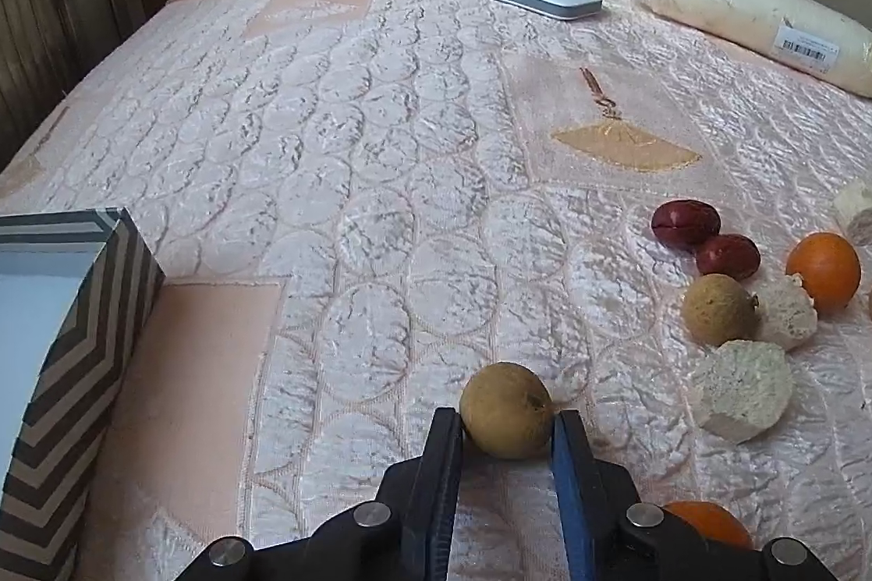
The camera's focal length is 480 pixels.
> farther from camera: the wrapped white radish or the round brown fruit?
wrapped white radish
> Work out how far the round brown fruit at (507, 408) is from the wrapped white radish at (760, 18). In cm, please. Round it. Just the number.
39
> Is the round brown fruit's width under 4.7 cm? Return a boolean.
true
